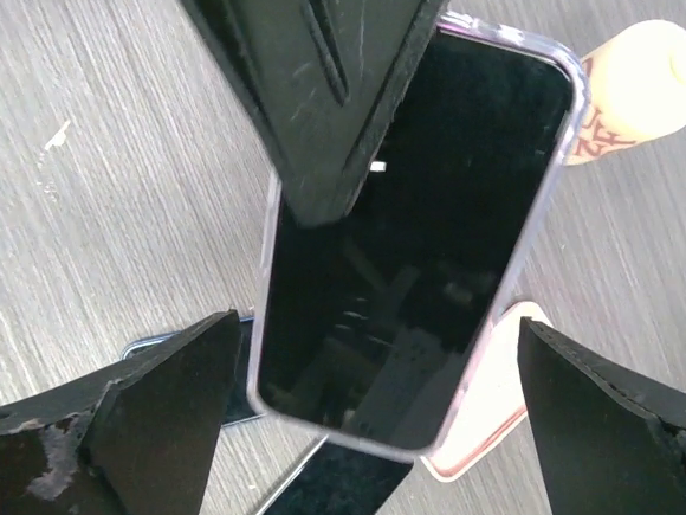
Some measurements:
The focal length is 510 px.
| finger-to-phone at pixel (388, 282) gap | 14 millimeters |
